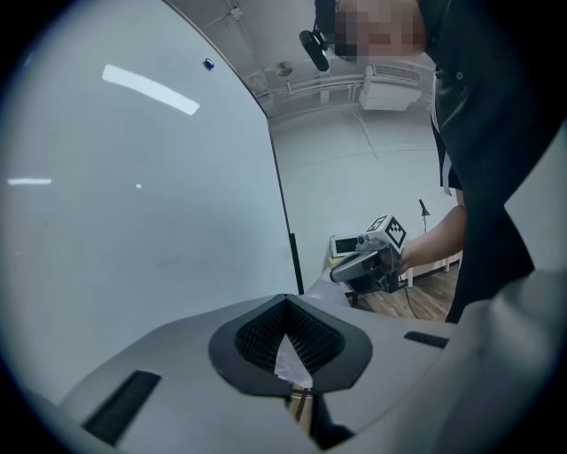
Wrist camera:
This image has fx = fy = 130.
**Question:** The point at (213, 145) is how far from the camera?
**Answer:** From the lens, the point at (213, 145) is about 18 centimeters away.

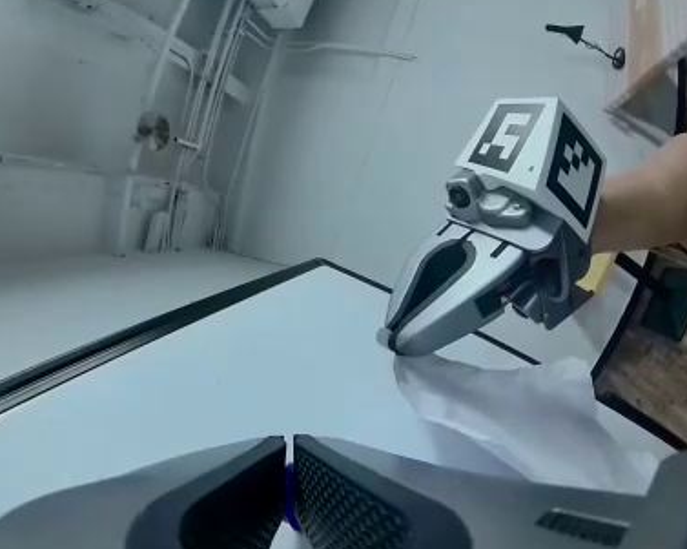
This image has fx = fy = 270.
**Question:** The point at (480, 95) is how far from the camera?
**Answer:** From the lens, the point at (480, 95) is about 164 centimeters away.

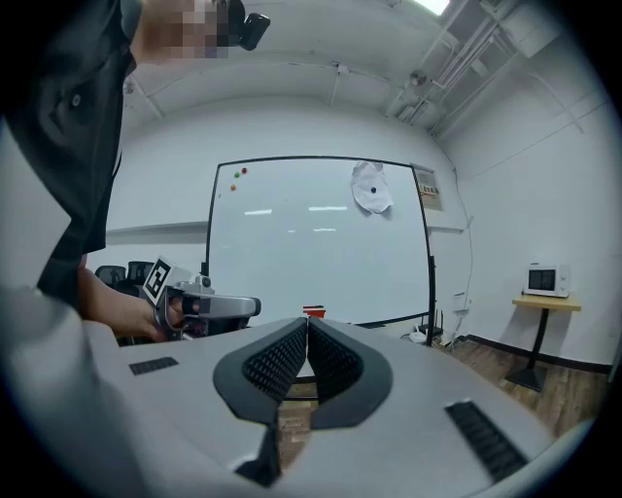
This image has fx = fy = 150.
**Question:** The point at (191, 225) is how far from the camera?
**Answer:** From the lens, the point at (191, 225) is about 103 centimeters away.

